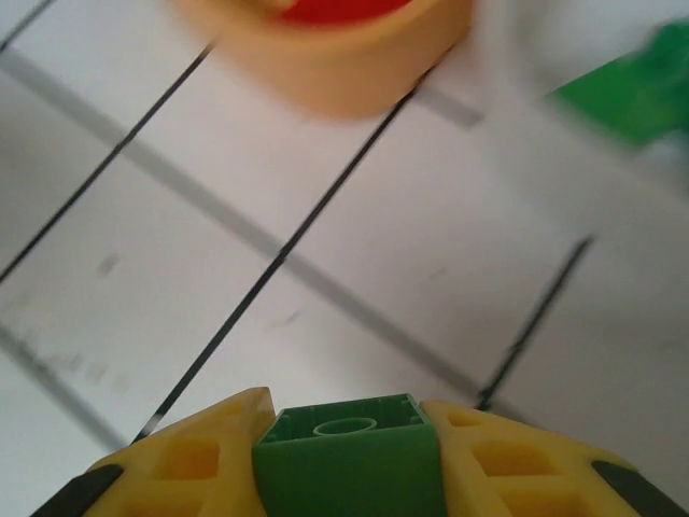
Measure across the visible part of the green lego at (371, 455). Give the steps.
Actual size ≈ 2.9 cm
Edges: (253, 455), (438, 455)
Size in pixels = 438 - 253 = 185 px
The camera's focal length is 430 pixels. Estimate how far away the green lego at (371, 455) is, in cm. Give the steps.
Distance from the camera = focal length × actual size / size in pixels = 430 × 2.9 / 185 = 6.7 cm
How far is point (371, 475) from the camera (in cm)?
6.4
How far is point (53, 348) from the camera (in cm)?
18.1
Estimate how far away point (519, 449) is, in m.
0.067
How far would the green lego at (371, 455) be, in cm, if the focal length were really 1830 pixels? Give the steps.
Distance from the camera = focal length × actual size / size in pixels = 1830 × 2.9 / 185 = 28.7 cm
